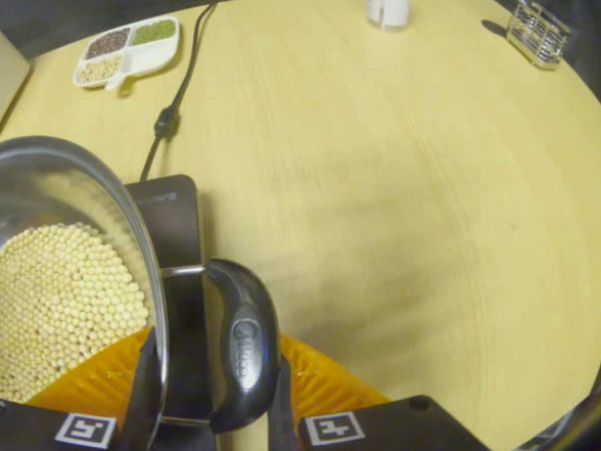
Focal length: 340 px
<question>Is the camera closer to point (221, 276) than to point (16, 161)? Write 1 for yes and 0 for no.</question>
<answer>1</answer>
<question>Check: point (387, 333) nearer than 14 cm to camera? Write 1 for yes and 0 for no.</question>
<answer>0</answer>
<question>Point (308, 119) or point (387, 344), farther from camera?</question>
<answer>Point (308, 119).</answer>
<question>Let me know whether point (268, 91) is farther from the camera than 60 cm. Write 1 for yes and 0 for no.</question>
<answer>0</answer>
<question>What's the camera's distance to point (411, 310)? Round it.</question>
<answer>About 25 cm.</answer>
